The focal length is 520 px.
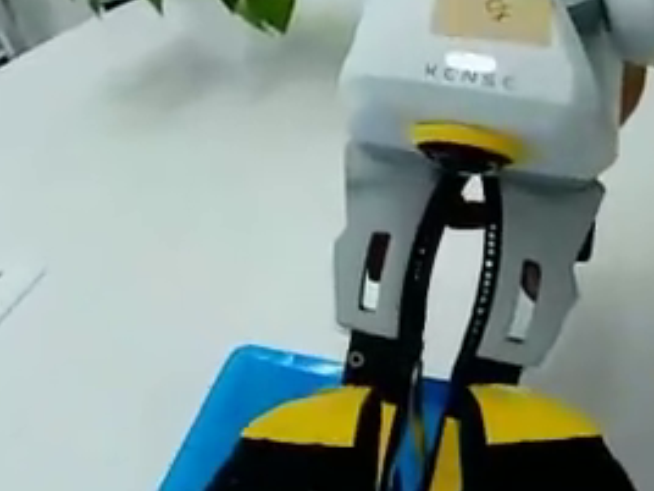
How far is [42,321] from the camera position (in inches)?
12.61

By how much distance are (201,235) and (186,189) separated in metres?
0.068

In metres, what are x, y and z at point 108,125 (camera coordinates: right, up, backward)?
(-0.257, 0.127, -0.549)

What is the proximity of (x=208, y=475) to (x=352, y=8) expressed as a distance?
0.822 m

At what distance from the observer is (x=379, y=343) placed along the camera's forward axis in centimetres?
17.0

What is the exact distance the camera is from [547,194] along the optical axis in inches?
5.85

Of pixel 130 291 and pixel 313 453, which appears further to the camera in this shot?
pixel 130 291

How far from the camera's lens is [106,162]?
0.482m

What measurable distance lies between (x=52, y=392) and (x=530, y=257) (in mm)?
276

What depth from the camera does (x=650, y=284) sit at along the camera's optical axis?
0.924ft

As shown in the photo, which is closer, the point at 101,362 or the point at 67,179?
the point at 101,362

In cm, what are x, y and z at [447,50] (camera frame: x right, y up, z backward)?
(2.4, 3.9, -9.6)

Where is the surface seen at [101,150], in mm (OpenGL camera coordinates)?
(-241, 90, -503)

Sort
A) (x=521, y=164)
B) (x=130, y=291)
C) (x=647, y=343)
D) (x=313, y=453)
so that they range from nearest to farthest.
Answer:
(x=313, y=453) < (x=521, y=164) < (x=647, y=343) < (x=130, y=291)

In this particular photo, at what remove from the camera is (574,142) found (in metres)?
0.099

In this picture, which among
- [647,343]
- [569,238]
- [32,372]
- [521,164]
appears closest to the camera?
[521,164]

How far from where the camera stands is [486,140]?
0.335ft

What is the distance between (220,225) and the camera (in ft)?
1.266

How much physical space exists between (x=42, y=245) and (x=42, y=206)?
0.207 ft

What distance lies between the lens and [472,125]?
0.329ft

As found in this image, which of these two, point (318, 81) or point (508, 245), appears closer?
point (508, 245)

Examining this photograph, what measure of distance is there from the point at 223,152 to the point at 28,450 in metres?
0.317

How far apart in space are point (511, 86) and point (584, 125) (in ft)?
0.061
